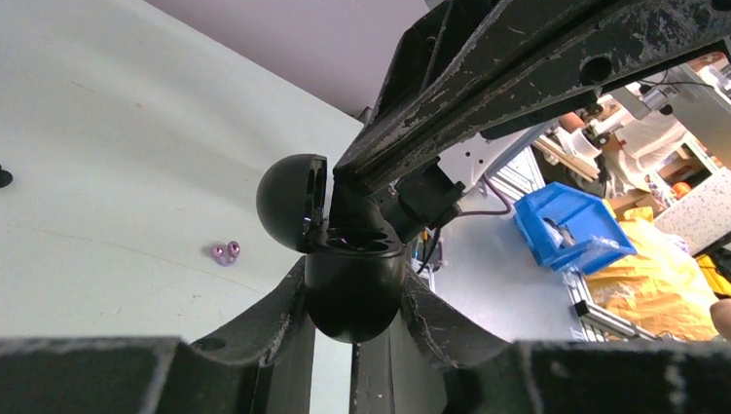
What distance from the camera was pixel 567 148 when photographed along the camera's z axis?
4.597ft

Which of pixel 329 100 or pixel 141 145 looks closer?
pixel 141 145

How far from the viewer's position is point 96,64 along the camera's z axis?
521 millimetres

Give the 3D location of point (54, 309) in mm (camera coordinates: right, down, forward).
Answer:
(-256, 84, 338)

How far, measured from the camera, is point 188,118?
1.821ft

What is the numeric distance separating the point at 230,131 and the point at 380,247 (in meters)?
0.532

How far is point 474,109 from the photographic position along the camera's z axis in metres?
0.125

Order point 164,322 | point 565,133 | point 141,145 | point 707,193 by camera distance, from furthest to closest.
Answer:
point 707,193, point 565,133, point 141,145, point 164,322

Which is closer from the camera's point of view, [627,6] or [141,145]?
[627,6]

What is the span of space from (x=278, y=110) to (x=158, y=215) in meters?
0.300

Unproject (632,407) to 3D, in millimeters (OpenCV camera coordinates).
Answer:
(21, 15, 32)

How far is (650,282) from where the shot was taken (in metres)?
1.178

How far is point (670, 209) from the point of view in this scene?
3.357m

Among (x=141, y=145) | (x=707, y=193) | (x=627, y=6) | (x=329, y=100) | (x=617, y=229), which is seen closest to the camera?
(x=627, y=6)

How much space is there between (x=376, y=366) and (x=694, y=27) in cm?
44.2

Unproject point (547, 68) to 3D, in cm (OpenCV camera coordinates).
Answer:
(5.3, -4.0, 12.2)

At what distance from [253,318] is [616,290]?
1.357 m

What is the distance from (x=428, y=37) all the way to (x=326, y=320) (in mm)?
122

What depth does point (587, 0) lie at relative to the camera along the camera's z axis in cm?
11.6

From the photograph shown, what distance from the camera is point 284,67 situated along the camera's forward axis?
786mm

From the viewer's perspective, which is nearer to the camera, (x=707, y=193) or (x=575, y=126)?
(x=575, y=126)

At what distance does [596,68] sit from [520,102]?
24mm

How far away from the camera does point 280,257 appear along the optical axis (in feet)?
1.649
